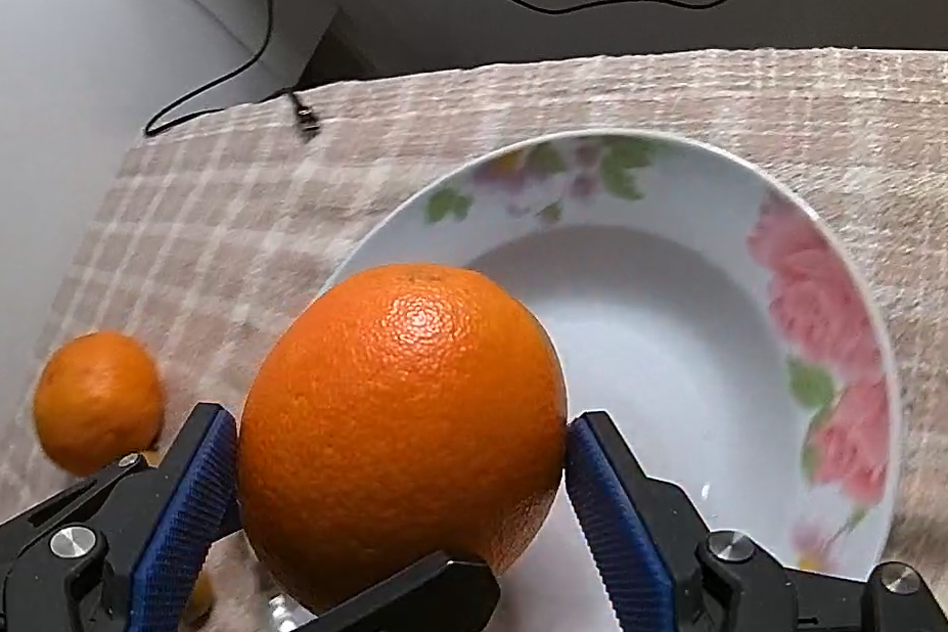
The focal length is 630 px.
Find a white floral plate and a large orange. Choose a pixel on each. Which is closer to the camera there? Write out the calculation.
White floral plate: pixel (700, 307), depth: about 15.0 cm
Large orange: pixel (404, 422), depth: about 9.9 cm
Comparison: 9.9 < 15.0
Answer: large orange
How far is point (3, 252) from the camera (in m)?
0.429
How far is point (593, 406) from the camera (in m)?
0.164
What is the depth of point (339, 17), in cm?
67.0
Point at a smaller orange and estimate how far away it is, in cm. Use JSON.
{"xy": [97, 399], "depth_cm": 25.5}
